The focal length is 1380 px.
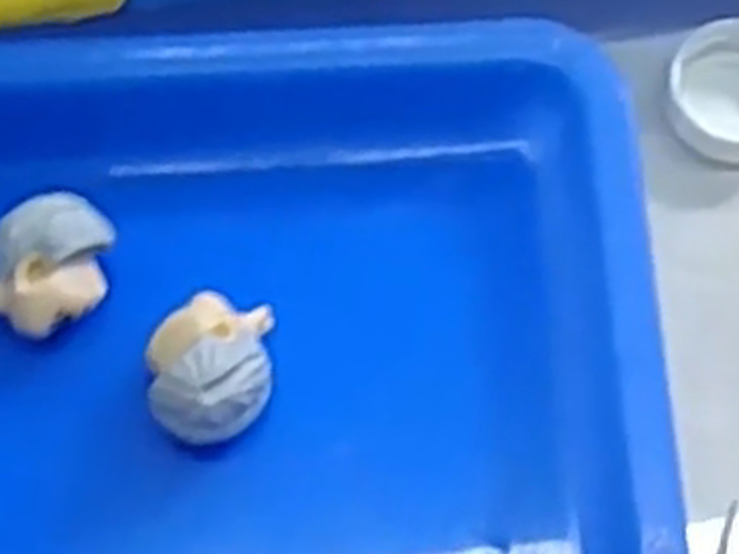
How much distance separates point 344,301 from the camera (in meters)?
0.292

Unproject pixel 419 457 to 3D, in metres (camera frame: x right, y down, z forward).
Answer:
(0.010, 0.036, 0.279)

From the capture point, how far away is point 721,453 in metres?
0.280

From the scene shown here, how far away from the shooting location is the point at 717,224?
298mm

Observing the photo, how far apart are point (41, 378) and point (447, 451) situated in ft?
0.272

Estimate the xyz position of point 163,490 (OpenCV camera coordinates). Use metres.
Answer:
(-0.041, 0.042, 0.274)

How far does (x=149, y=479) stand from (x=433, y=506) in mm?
56

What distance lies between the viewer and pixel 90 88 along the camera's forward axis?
288mm

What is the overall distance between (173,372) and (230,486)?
3.0 centimetres

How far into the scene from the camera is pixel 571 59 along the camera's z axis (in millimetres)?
283

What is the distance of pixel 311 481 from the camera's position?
0.912 ft

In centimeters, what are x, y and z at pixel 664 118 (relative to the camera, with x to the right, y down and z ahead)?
(6.5, -3.5, 30.2)

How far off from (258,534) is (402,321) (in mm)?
53

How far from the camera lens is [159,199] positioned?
29.4cm

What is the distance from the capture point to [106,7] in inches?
11.24

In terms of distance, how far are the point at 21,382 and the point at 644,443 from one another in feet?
0.405

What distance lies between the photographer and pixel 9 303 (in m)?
0.275
